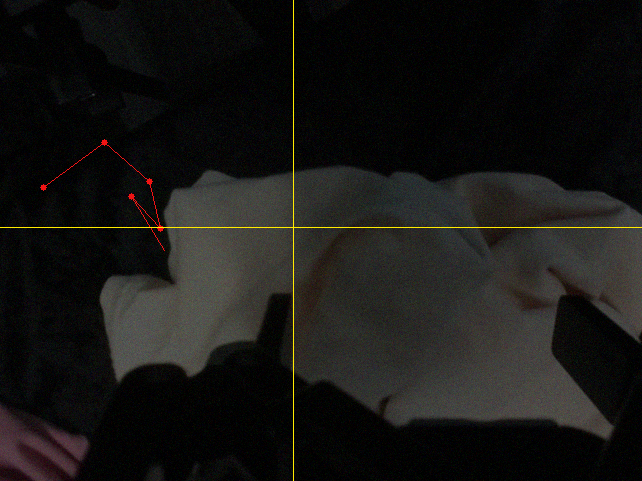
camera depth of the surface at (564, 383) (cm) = 20.2
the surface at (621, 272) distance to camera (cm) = 21.7
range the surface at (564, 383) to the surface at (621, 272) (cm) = 5.8
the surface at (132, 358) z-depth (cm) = 23.8
